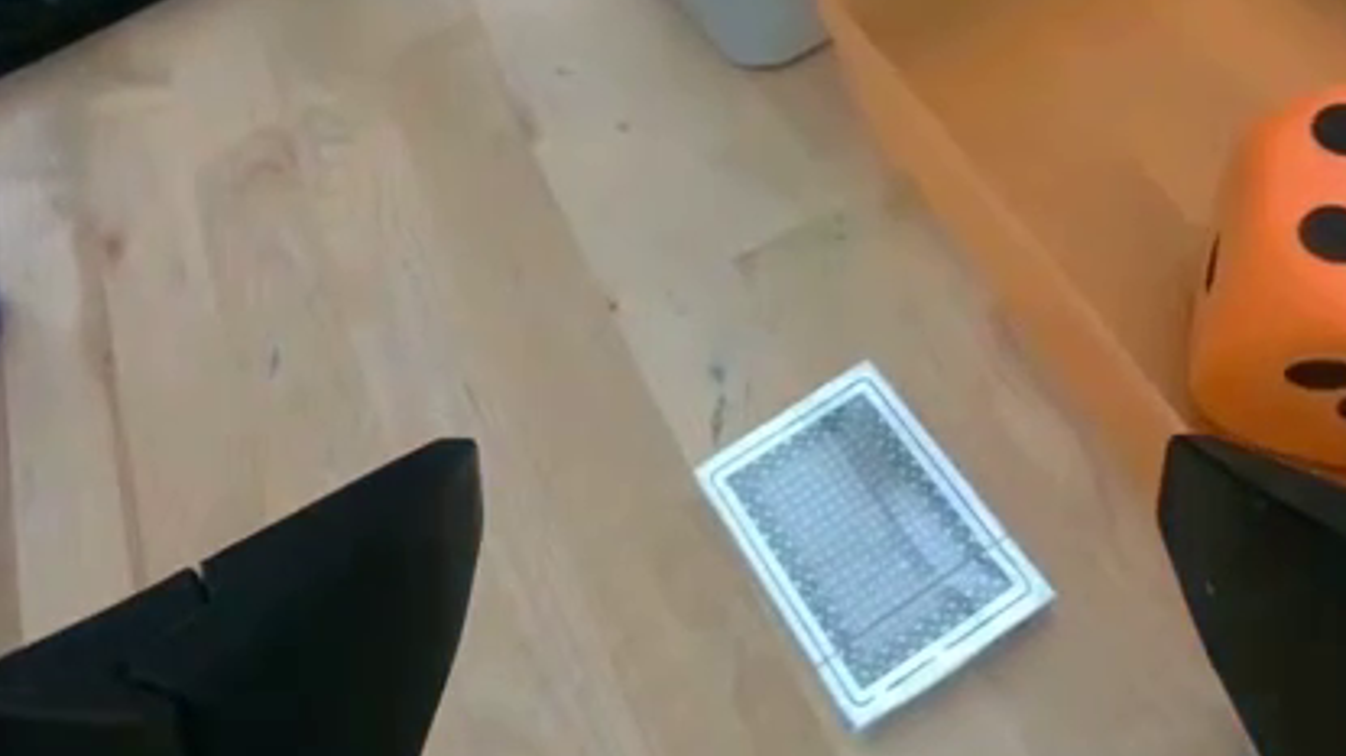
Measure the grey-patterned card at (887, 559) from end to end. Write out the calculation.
True size ≈ 9.0 cm
Edge pixels: (792, 408), (958, 671)
Apparent size = √((958 − 792)² + (671 − 408)²) = 311 px
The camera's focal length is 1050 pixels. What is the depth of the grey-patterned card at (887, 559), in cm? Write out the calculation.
Distance from the camera = focal length × true size ÷ apparent size = 1050 × 9.0 ÷ 311 = 30.4 cm
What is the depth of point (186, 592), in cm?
7.0
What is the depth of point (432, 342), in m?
0.391
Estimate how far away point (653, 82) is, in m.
0.437
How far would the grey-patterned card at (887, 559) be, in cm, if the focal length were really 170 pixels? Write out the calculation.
Distance from the camera = focal length × true size ÷ apparent size = 170 × 9.0 ÷ 311 = 4.9 cm
